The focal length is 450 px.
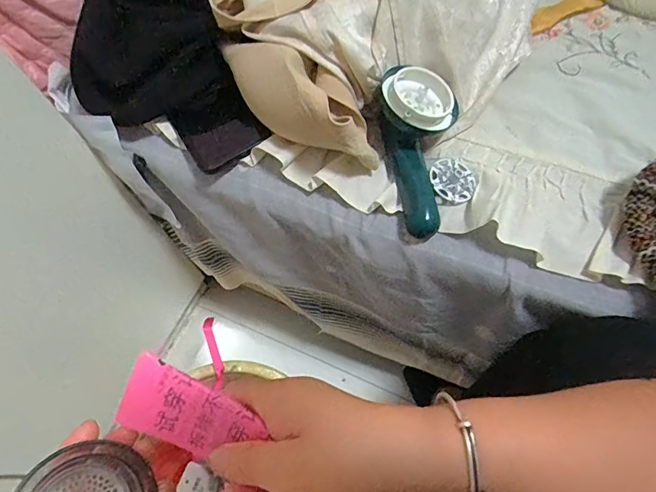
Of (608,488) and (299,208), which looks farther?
(299,208)

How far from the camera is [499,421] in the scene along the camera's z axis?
0.779 ft

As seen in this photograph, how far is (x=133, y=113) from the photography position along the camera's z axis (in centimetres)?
47.7

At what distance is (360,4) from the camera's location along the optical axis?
406mm

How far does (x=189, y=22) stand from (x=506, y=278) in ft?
1.282

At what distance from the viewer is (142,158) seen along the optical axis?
0.495m

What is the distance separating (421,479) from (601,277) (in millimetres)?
250

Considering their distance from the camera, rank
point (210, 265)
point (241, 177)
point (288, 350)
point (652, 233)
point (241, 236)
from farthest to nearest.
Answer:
point (288, 350) > point (210, 265) > point (241, 236) > point (241, 177) > point (652, 233)

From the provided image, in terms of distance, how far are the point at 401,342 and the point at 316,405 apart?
39.7 cm

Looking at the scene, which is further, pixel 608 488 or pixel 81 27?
pixel 81 27

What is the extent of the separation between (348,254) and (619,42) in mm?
442

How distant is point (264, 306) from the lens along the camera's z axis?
0.820 m

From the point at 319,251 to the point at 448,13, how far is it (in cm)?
27.1

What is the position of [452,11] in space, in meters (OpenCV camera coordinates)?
(0.121, -0.228, 0.437)

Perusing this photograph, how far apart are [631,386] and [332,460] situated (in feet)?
0.593

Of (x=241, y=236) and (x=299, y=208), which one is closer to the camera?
(x=299, y=208)

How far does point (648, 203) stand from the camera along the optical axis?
372 millimetres

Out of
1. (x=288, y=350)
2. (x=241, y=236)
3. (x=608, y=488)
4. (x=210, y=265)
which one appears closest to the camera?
(x=608, y=488)

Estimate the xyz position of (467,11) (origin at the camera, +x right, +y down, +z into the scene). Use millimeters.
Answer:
(138, -231, 443)

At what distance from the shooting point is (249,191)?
458 millimetres

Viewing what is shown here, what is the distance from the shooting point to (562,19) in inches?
22.50

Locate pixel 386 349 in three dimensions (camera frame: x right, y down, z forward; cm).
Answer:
(8.7, 15.4, 67.1)

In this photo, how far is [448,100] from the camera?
418mm
